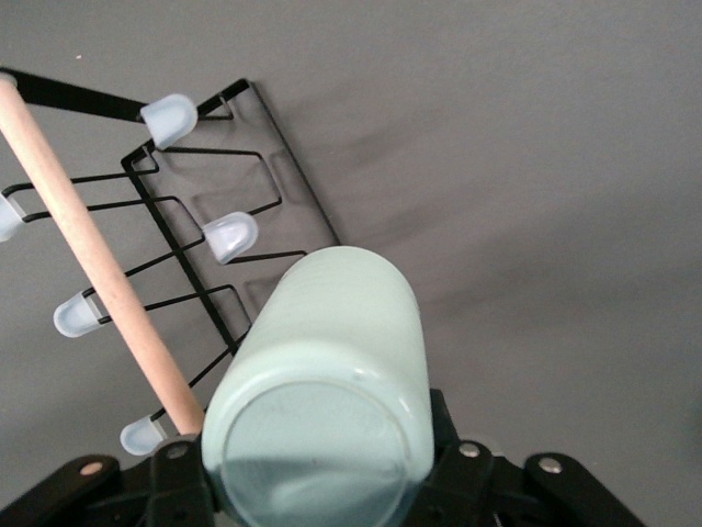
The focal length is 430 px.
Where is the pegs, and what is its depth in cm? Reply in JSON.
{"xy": [226, 236], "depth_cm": 20.2}
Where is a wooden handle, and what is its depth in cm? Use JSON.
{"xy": [100, 258], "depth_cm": 18.7}
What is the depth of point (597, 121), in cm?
31.5
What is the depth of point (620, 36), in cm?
30.3
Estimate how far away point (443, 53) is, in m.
0.318
